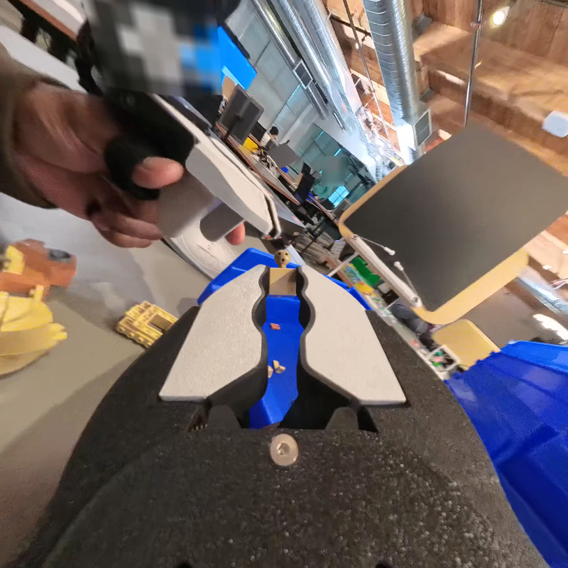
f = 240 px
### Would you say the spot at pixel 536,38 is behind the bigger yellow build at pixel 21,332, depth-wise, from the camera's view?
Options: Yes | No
Yes

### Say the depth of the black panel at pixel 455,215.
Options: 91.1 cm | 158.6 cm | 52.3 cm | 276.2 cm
52.3 cm

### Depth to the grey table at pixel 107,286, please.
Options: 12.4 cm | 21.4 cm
21.4 cm

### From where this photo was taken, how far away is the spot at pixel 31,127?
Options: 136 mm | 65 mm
136 mm

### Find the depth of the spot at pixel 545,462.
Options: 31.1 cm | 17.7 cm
17.7 cm

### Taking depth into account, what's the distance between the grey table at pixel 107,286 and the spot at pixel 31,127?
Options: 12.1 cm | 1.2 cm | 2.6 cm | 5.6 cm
12.1 cm

